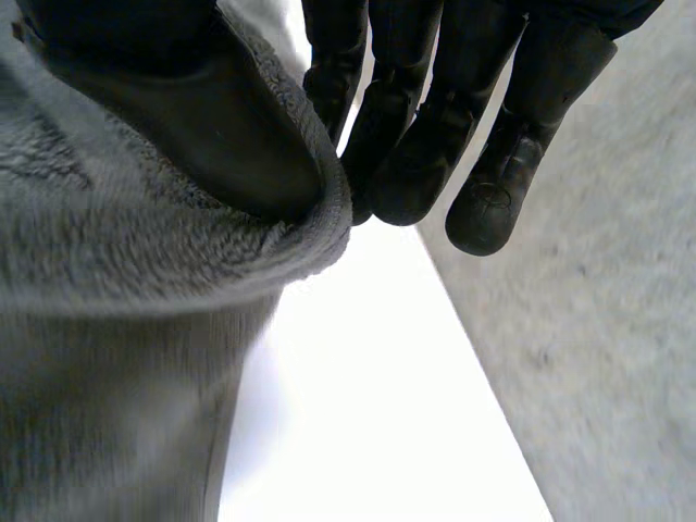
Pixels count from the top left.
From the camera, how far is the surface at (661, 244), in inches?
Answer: Looks like 18.6 in.
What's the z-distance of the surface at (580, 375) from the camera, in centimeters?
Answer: Depth: 49.9 cm.
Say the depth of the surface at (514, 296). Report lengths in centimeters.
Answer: It's about 56.1 cm away.
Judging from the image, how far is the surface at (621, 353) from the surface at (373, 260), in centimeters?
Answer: Somewhere around 29.8 cm.
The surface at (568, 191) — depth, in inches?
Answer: Approximately 21.4 in.
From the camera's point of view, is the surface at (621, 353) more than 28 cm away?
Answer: Yes.
